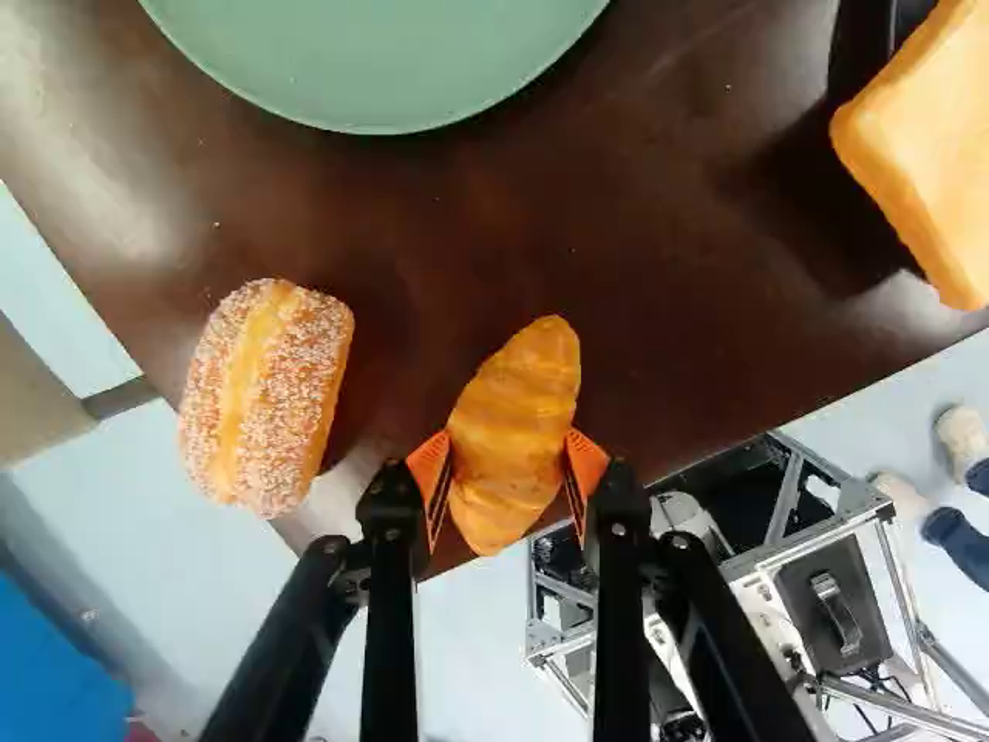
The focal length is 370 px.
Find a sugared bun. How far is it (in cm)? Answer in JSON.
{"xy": [266, 371], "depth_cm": 16.5}
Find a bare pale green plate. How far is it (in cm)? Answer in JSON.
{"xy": [342, 65], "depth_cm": 16.5}
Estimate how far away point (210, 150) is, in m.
0.18
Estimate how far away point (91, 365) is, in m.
1.01
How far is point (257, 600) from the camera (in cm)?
126.0
